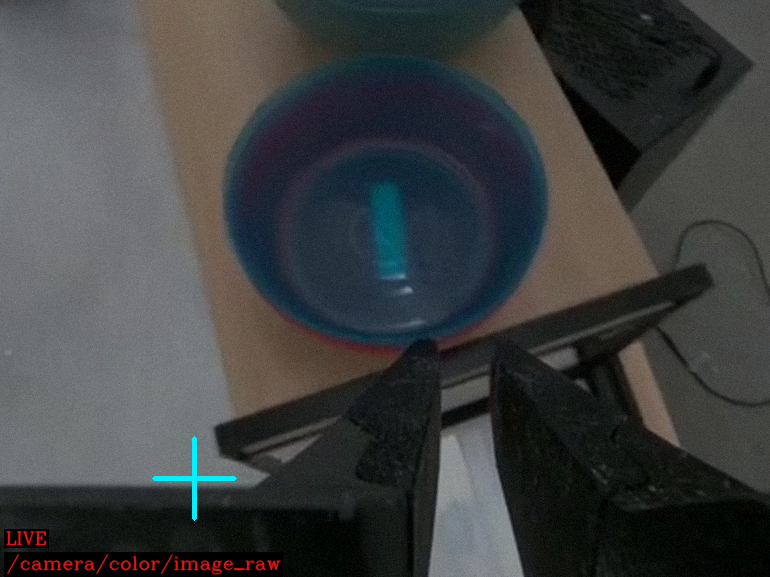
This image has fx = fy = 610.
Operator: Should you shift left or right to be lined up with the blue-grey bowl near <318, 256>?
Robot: left
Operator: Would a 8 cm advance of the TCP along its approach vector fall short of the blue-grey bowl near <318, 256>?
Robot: yep
